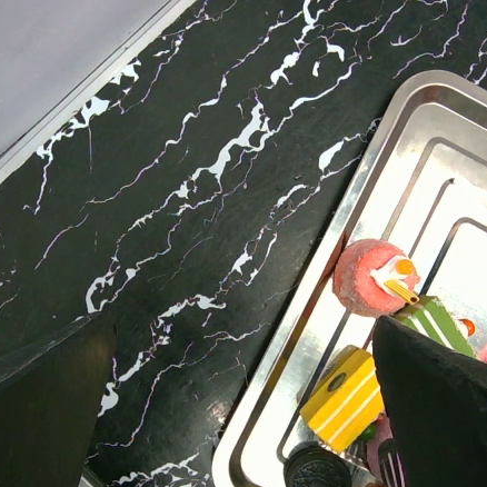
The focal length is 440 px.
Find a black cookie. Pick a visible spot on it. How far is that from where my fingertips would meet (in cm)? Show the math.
Where the fingertips would meet: pixel (241, 325), depth ≈ 14.9 cm
Black cookie: pixel (317, 477), depth ≈ 30.0 cm
Ahead = object depth - fingertip depth = 30.0 - 14.9 = 15.1 cm
Right of the fingertips ≈ 5.1 cm
Down from the fingertips ≈ 12.5 cm
Straight-line distance = sqrt(ahead^2 + right^2 + down^2) = sqrt(15.1^2 + 5.1^2 + 12.5^2) = 20.3 cm
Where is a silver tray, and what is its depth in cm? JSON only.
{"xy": [463, 180], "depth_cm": 32.1}
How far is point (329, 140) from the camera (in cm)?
31.7
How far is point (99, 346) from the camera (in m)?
0.14
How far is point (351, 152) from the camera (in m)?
0.32
